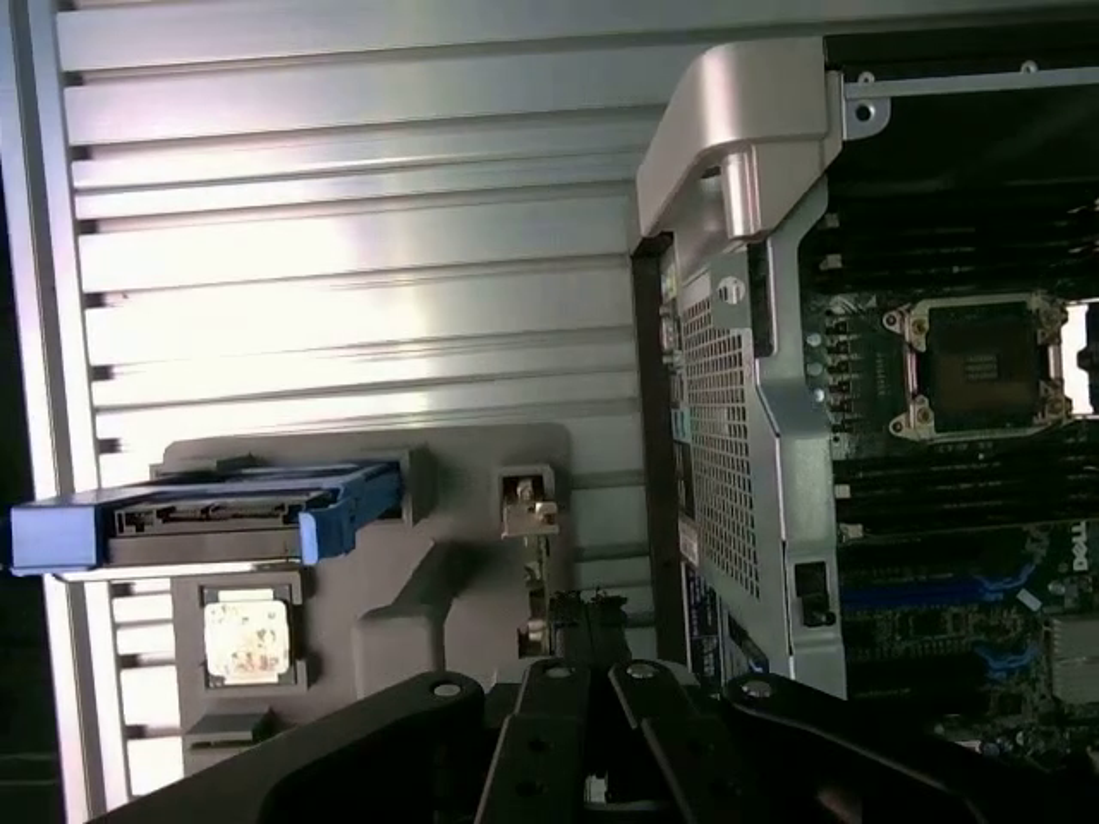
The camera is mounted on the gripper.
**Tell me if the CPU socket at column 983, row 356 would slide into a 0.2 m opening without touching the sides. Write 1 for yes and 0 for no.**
1

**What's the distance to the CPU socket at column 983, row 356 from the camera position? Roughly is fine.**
~35 cm

